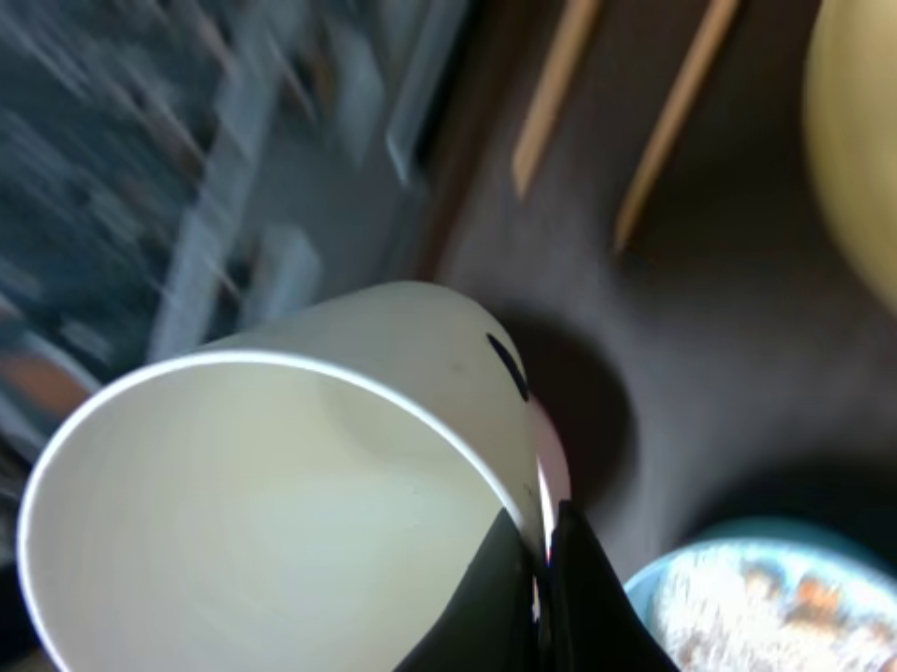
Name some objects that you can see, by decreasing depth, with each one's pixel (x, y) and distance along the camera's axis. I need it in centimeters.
- wooden chopstick: [567, 64]; 23.9 cm
- wooden chopstick: [705, 45]; 21.6 cm

